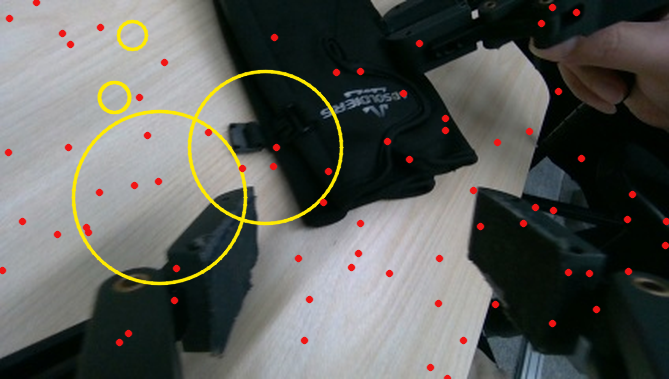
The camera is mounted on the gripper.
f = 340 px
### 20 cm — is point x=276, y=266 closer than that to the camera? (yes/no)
yes

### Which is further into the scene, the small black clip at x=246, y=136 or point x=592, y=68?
point x=592, y=68

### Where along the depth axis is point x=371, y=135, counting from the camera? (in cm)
16.0

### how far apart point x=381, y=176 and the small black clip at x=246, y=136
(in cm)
6.2

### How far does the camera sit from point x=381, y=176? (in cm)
15.5

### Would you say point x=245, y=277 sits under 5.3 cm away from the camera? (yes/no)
no

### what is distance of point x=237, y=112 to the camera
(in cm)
15.3

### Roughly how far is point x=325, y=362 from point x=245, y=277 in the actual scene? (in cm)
7.1

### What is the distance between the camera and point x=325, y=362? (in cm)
13.5

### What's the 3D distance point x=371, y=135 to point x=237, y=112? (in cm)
6.2

